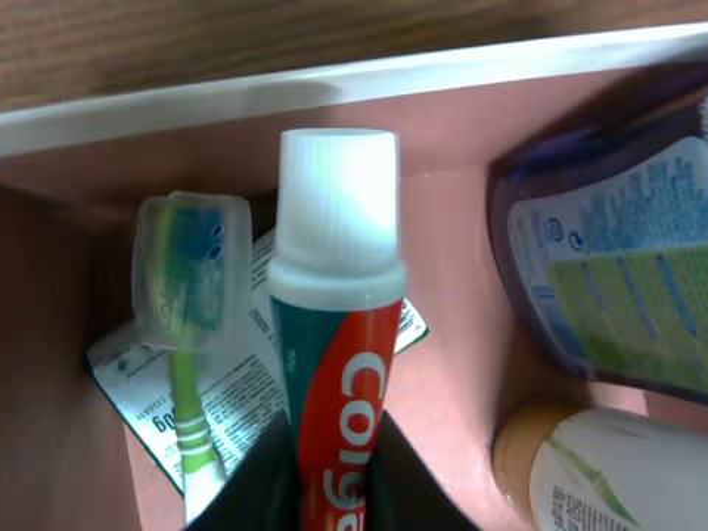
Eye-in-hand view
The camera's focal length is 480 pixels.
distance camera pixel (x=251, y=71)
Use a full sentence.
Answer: The z-distance from the camera to pixel (x=251, y=71) is 6.6 inches.
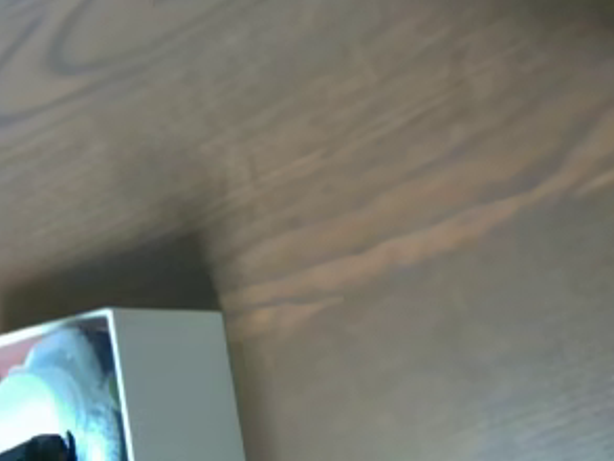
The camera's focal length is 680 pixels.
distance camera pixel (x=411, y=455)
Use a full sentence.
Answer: The z-distance from the camera to pixel (x=411, y=455) is 13.8 inches.
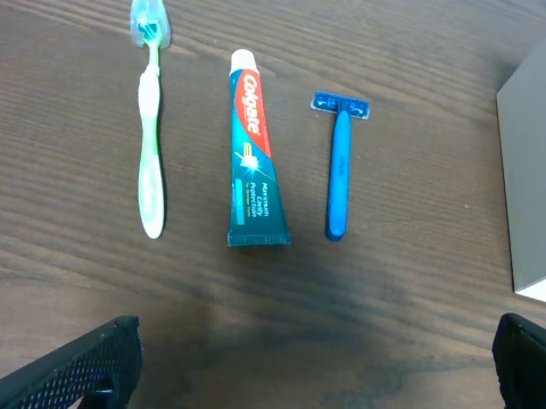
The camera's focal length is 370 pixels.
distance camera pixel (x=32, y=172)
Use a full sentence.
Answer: The z-distance from the camera to pixel (x=32, y=172) is 8.5 inches.
